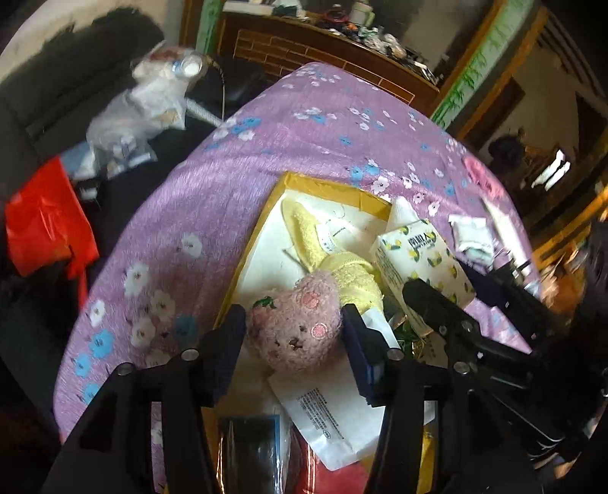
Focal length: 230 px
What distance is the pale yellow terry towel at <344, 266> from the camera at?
144 millimetres
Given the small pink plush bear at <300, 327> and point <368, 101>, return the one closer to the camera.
the small pink plush bear at <300, 327>
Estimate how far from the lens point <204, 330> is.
142 millimetres
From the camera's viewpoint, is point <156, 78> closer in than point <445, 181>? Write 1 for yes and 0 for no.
0
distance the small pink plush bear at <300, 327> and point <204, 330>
74 millimetres
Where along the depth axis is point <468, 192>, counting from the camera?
405 millimetres
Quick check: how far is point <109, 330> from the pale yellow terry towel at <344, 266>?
165 millimetres
